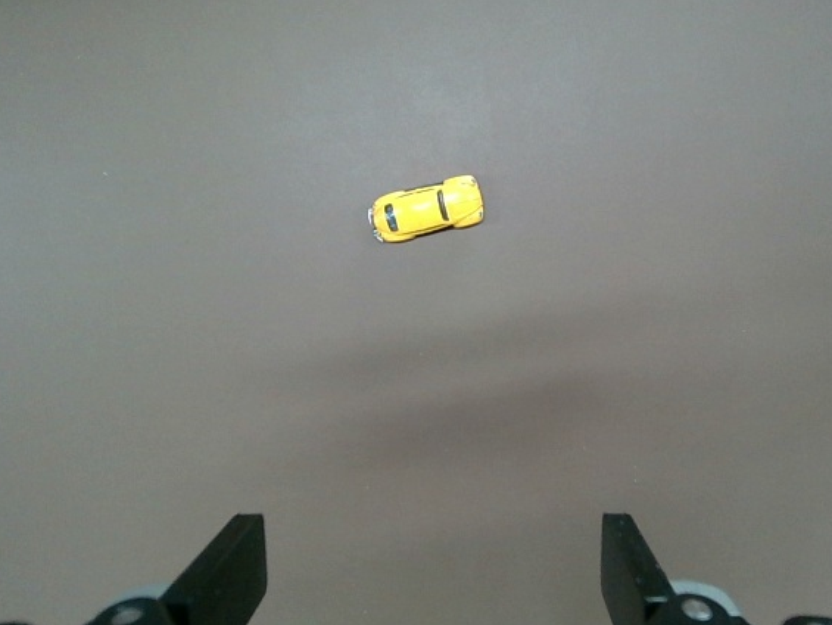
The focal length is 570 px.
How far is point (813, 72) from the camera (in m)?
0.547
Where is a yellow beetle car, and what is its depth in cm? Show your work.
Position in the image: (402, 215)
Opposite edges: (370, 224), (482, 196)
Size in the image = √((482 − 370)² + (224 − 196)²) = 115 px
Actual size ≈ 11.2 cm
Depth = focal length × actual size ÷ size in the image = 570 × 11.2 ÷ 115 = 55.5 cm
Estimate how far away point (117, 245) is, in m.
0.562
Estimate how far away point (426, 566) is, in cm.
63.2
